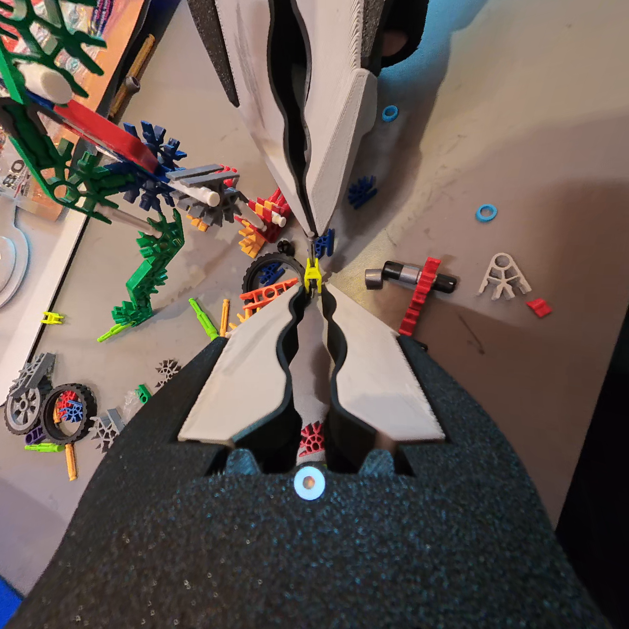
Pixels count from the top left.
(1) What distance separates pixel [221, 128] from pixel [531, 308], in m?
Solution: 0.247
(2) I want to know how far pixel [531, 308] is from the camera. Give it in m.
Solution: 0.132
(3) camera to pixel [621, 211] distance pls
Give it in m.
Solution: 0.128
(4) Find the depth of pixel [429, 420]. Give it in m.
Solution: 0.067
